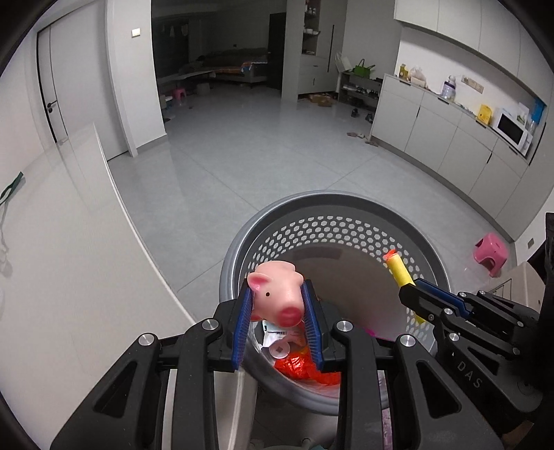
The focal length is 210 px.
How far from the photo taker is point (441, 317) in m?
0.096

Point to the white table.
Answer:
(69, 260)

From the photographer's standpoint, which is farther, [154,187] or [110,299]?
[154,187]

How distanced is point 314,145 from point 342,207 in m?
1.808

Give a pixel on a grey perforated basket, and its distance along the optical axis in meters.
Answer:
[332, 201], 0.281 meters

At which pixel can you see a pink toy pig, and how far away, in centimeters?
[275,296], 10.2 centimeters

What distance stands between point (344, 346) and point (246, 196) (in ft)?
4.375

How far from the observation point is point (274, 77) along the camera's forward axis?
3328 millimetres

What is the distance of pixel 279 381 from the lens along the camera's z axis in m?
0.128

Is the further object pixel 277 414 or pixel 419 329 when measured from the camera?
pixel 277 414

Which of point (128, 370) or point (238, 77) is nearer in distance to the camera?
point (128, 370)

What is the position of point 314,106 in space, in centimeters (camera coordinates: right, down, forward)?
(57.9, -194.7, 284.2)

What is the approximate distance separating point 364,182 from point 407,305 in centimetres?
158.2

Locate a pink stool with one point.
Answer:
(490, 251)

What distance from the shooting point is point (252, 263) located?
0.816ft

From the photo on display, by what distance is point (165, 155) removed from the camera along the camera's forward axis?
1.710 meters

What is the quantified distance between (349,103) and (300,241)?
150.50 inches

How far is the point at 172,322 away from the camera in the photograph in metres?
0.138

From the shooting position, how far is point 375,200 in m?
0.269

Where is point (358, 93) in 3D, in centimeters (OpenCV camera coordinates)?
(137.3, -233.3, 284.1)

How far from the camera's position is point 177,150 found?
1.769 m
